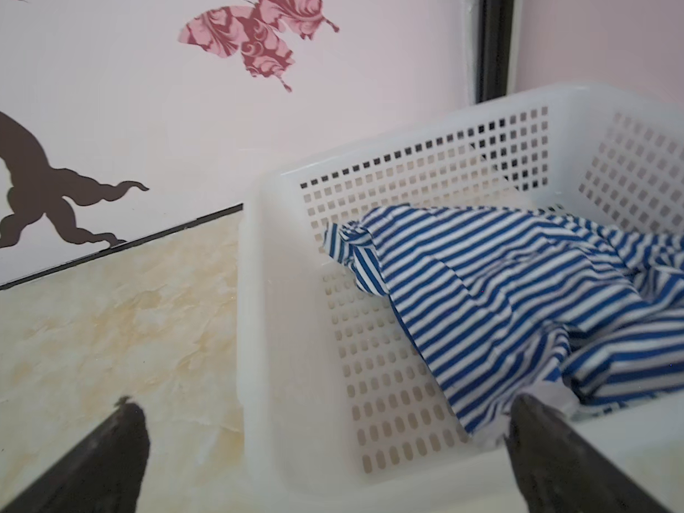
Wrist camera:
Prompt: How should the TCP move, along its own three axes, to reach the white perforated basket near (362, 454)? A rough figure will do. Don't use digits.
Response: Three centimetres to the right / seventeen centimetres down / ten centimetres forward.

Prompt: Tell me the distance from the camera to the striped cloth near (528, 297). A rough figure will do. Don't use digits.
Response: Twenty-eight centimetres.

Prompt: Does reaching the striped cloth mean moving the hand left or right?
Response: Right.

